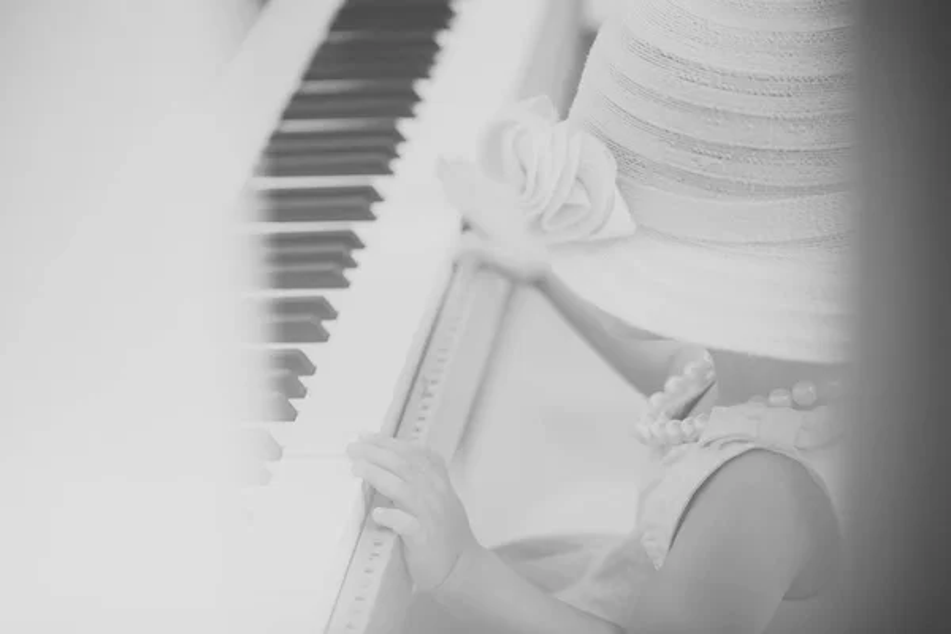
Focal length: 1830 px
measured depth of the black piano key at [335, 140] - 1341 mm
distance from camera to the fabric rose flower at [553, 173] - 1038 mm
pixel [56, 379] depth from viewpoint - 1005 mm
